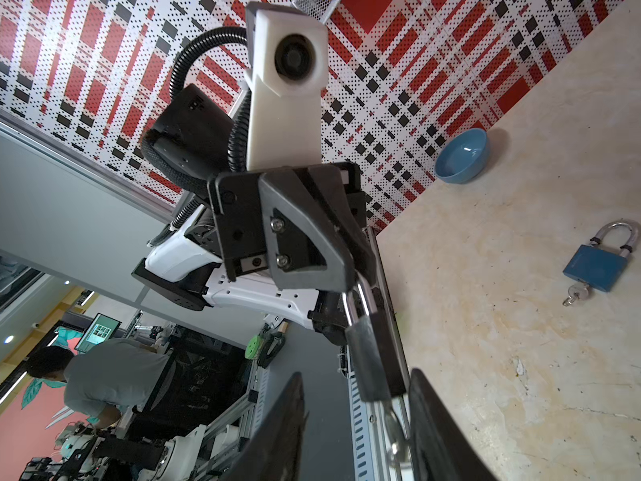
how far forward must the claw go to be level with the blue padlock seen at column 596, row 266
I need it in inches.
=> 7
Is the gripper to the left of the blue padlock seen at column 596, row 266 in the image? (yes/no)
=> yes
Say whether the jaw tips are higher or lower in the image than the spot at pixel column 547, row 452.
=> higher
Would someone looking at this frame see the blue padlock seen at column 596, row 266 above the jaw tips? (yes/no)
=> yes
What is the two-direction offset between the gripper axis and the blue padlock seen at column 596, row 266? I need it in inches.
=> right 11; down 3
